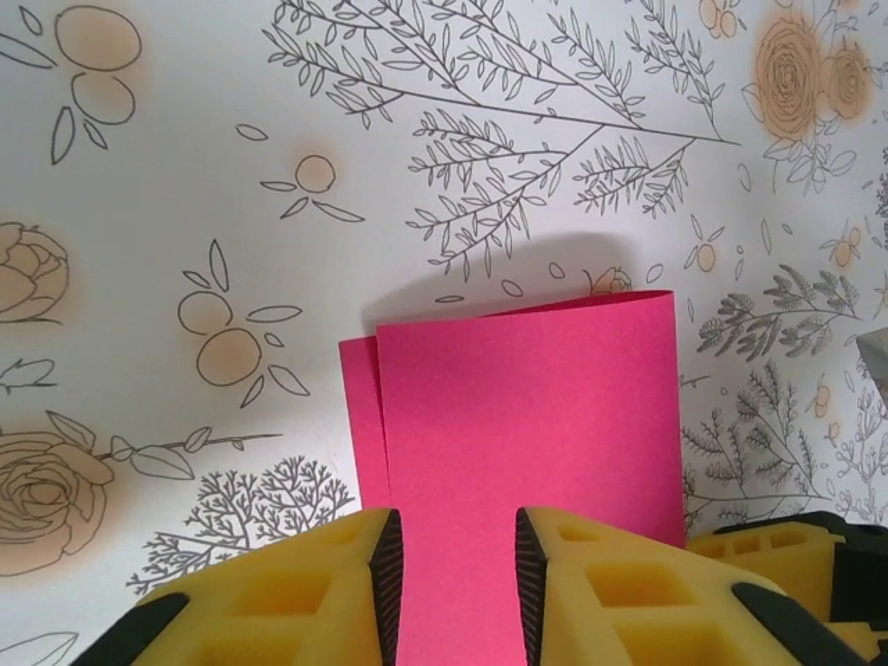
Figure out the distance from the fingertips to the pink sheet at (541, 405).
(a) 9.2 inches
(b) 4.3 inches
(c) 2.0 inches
(c) 2.0 inches
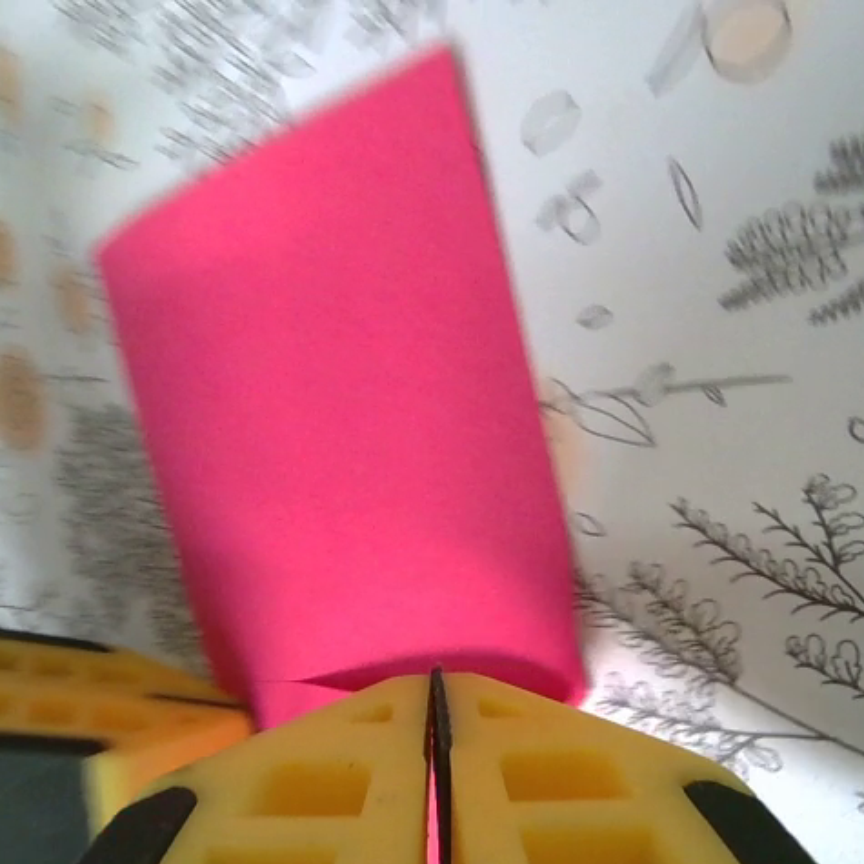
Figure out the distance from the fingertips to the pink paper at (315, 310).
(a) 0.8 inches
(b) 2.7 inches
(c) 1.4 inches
(b) 2.7 inches
